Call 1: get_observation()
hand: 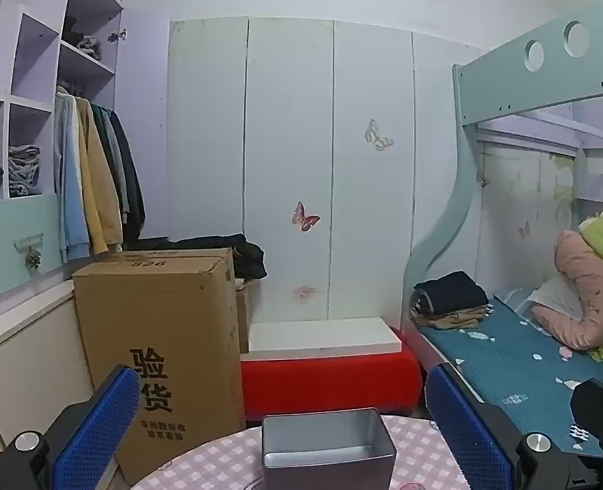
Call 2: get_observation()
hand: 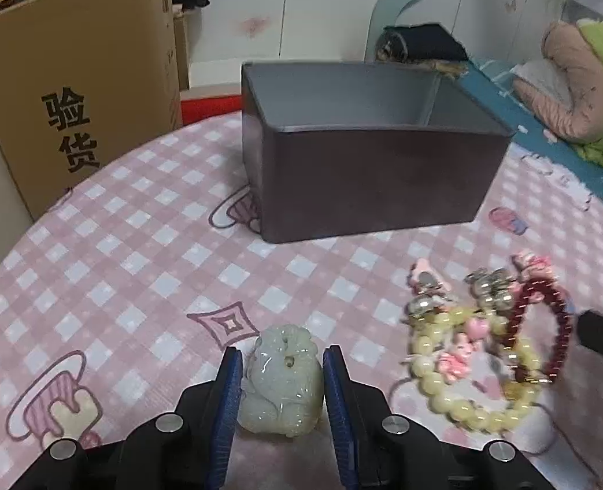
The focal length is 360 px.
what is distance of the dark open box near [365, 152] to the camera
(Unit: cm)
16.0 cm

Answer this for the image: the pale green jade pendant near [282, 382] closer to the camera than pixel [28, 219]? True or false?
True

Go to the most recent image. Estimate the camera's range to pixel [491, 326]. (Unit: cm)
16.4 cm

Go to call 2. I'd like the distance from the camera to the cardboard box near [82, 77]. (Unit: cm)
59.3 cm

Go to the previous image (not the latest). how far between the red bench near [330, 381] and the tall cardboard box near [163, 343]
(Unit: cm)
74.6 cm

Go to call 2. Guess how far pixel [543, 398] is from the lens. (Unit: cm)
13.7 cm

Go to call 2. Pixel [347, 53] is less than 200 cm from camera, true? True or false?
True

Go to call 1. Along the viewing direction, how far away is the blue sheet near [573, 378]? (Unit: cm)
94.9 cm

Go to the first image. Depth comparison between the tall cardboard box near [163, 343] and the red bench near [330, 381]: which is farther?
The red bench

